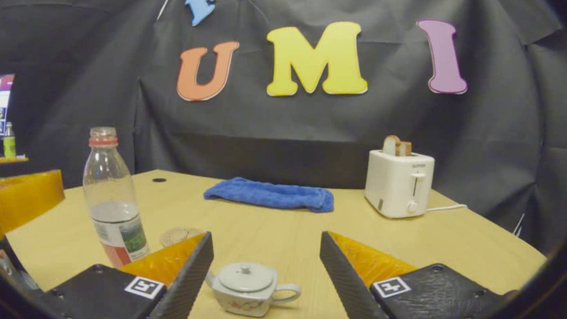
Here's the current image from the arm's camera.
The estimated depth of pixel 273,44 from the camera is 728mm.
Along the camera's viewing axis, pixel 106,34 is 665mm out.
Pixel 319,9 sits 641mm from the camera.
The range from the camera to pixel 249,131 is 789mm.
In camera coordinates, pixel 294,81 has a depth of 718mm.
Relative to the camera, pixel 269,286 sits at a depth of 176mm.
